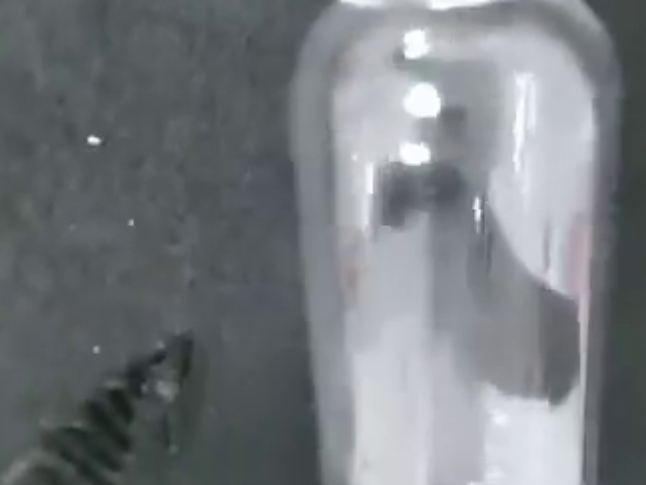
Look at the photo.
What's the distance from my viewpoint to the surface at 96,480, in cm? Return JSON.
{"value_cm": 10.6}

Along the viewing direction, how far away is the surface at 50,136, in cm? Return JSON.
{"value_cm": 13.2}

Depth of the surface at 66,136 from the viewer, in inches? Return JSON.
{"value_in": 5.2}

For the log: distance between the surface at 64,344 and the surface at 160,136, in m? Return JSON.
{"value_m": 0.039}

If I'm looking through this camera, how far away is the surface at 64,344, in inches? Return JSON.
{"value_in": 5.7}

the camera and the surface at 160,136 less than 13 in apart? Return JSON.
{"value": true}

